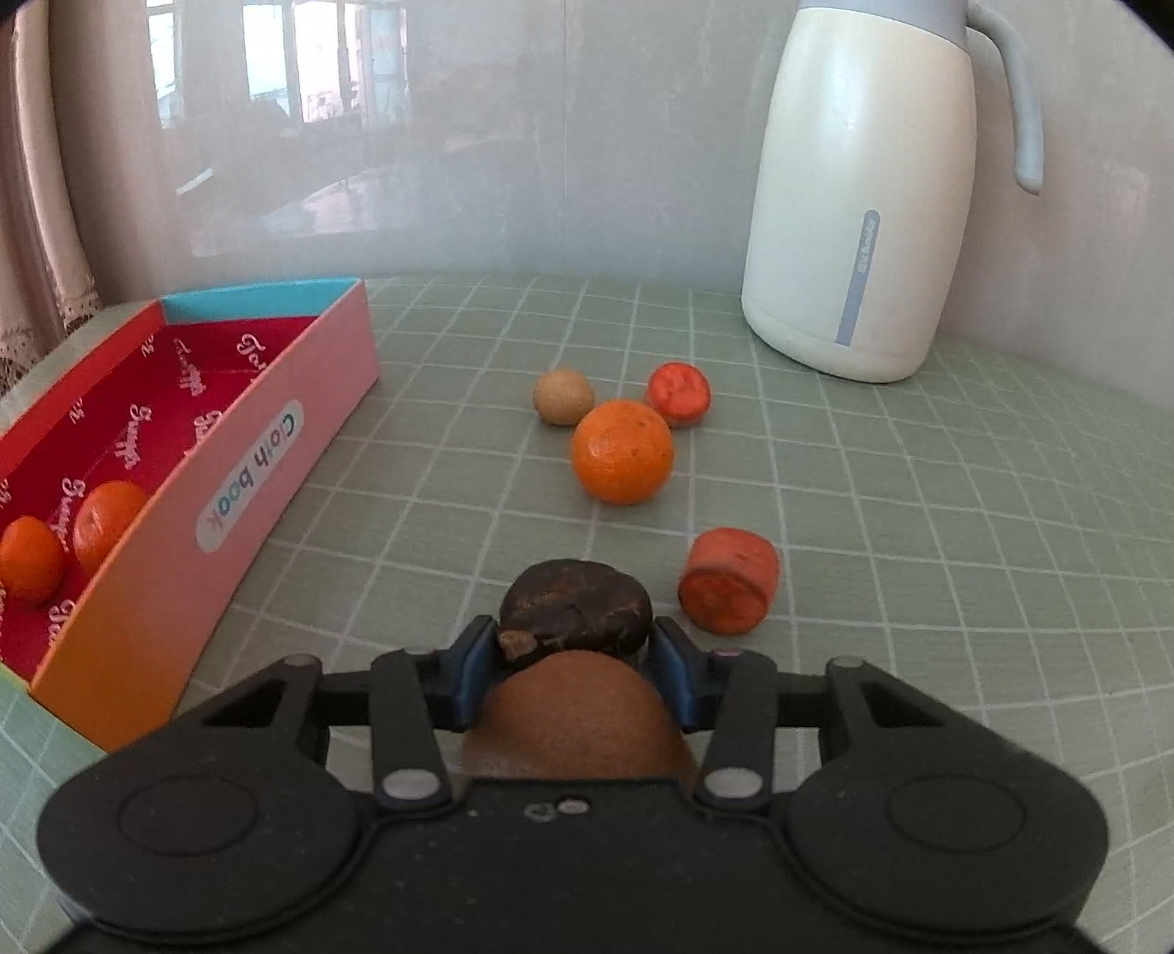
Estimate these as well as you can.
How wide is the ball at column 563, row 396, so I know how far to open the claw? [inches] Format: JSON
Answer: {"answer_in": 1.1}
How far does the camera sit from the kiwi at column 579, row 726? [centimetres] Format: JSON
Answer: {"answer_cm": 8.9}
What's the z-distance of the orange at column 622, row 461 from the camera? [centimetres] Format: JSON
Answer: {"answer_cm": 19.1}
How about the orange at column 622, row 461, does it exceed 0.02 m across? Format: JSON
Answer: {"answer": true}
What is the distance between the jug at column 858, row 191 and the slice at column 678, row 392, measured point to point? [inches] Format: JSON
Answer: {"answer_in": 5.6}
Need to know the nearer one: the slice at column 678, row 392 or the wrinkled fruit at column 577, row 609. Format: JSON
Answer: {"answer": "wrinkled fruit"}
